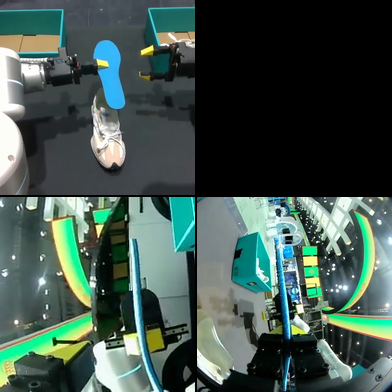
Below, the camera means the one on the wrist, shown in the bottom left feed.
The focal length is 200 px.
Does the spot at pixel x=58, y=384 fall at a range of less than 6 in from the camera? Yes.
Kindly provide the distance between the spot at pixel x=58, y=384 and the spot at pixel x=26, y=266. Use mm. The distance is about 6759 mm.
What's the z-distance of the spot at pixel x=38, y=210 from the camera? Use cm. The spot at pixel x=38, y=210 sits about 670.1 cm away.
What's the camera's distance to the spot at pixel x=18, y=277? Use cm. 606.1 cm from the camera.
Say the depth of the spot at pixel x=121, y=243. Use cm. Around 283.2 cm.
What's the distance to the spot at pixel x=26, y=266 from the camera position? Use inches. Maybe 249.1 in.
